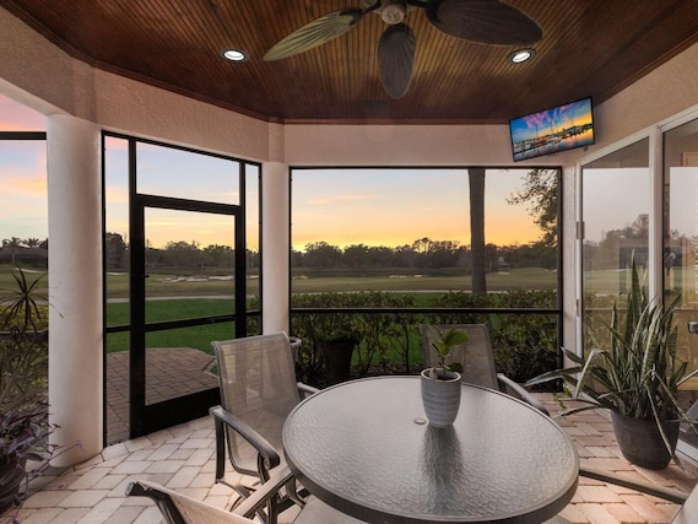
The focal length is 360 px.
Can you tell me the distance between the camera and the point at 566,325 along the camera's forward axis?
4187 millimetres

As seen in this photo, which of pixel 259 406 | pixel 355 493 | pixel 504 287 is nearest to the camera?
pixel 355 493

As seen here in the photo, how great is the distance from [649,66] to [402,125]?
87.5 inches

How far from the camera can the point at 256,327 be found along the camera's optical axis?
4.22 meters

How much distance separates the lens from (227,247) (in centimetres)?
394

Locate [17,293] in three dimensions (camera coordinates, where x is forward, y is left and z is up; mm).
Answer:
(2400, 2157, -208)

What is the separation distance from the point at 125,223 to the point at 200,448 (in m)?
2.05

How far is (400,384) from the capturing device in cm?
221

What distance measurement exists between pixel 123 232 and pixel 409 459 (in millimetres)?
3089

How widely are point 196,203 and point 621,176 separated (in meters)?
4.18

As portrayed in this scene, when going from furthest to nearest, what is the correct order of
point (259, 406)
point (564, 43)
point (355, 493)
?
point (564, 43) > point (259, 406) > point (355, 493)

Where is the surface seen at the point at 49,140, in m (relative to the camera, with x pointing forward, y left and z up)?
(2.81, 2.29, 0.93)

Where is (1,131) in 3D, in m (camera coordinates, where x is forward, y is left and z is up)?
(2.90, 2.72, 1.02)

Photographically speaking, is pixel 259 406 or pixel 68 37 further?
pixel 68 37

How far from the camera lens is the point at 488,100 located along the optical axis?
3590 mm

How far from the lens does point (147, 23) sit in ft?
8.07

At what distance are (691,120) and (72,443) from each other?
537cm

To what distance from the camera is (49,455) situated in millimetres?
2812

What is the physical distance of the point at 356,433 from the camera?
1585mm

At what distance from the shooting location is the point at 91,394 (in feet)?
9.54

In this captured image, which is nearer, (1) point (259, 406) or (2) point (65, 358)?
(1) point (259, 406)

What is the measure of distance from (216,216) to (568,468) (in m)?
3.57
